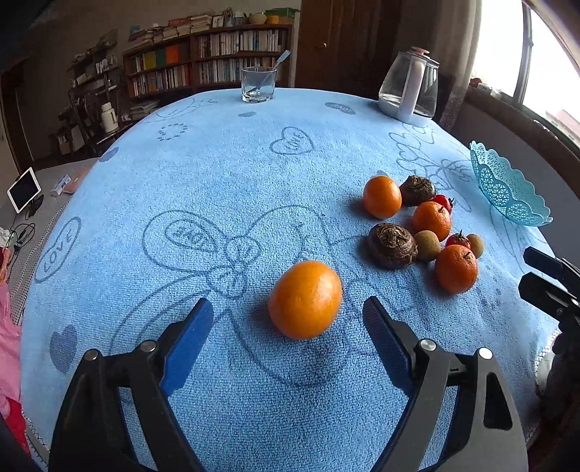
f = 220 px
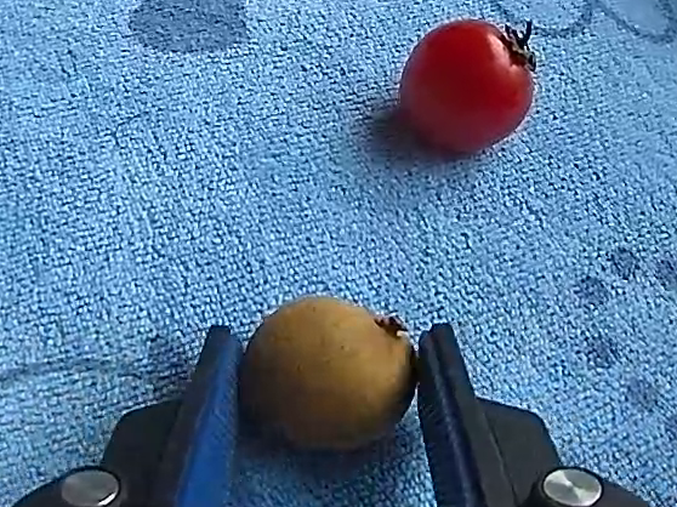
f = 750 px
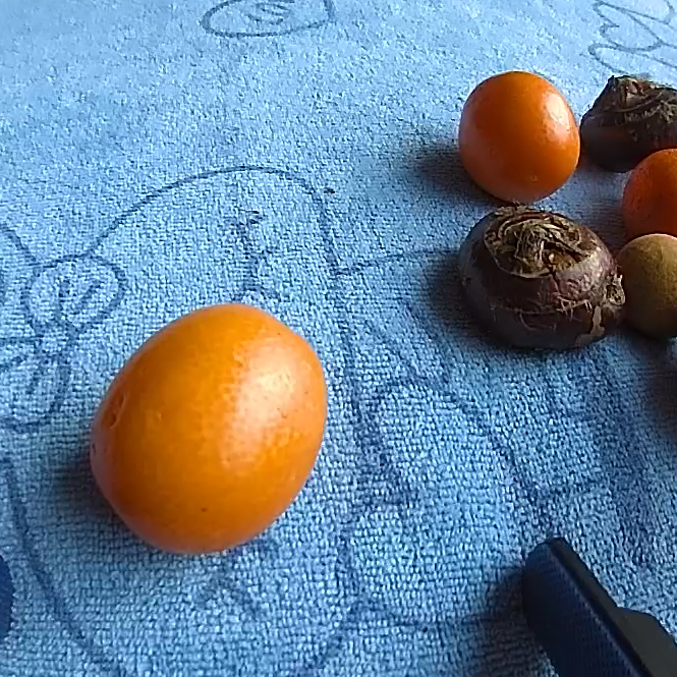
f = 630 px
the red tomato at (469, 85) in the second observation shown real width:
0.029m
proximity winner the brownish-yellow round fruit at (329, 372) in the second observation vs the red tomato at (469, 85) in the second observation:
the brownish-yellow round fruit
